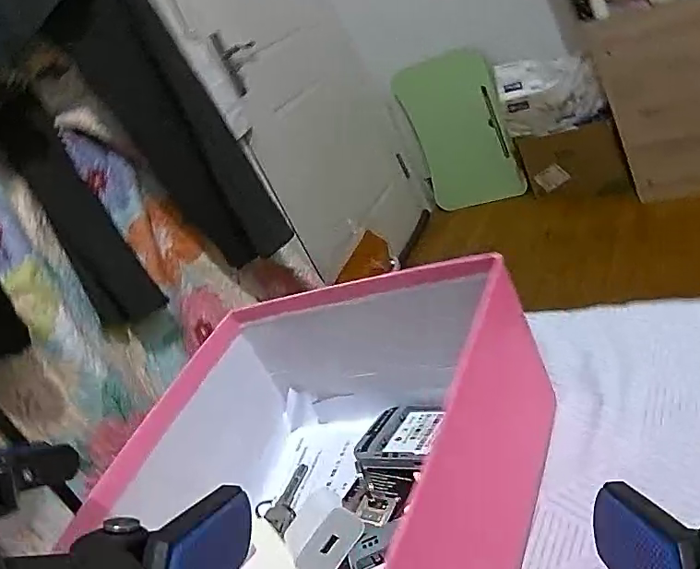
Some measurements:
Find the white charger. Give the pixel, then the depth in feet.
[327, 538], 1.1 ft

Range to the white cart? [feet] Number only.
white cart not visible

